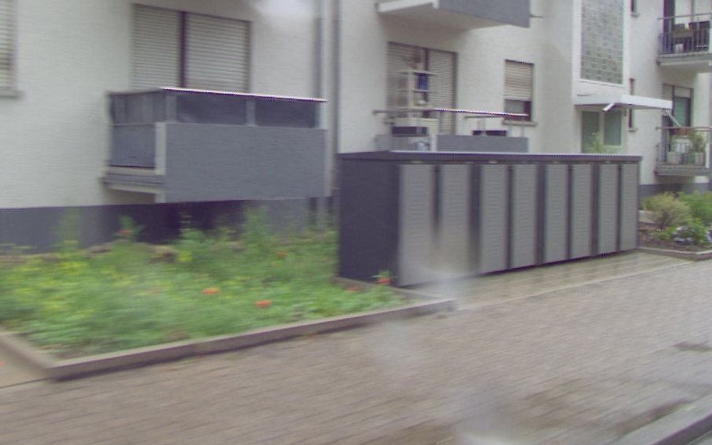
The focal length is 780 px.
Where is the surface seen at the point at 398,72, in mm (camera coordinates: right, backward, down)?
(738, -13793, -2560)

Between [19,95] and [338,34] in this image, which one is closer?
[19,95]

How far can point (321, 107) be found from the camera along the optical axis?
12.3m

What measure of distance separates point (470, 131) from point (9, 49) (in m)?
7.47

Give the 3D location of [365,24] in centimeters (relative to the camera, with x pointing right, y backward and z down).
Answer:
(14, -1302, -321)

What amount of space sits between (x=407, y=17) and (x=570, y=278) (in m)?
6.23

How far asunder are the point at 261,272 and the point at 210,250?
593 millimetres

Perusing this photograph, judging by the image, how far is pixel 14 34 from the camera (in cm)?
869

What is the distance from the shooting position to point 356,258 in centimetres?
819

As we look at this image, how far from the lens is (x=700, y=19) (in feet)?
68.4

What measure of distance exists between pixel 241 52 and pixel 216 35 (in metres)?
0.51

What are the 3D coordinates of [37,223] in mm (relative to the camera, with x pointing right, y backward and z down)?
(-3868, -9047, 28)

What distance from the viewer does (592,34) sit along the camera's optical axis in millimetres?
17396

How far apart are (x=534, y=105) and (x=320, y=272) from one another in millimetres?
10522

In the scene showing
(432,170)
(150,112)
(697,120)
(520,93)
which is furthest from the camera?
(697,120)

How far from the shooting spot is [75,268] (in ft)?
23.0

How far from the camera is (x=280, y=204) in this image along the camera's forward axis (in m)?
11.9

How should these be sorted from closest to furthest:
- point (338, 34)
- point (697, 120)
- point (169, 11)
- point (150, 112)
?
point (150, 112), point (169, 11), point (338, 34), point (697, 120)

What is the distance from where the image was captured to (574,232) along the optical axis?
10.5 metres

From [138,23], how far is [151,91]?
1511 mm

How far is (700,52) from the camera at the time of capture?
20.5 m

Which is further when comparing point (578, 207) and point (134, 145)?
point (578, 207)

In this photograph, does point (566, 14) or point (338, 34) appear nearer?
point (338, 34)
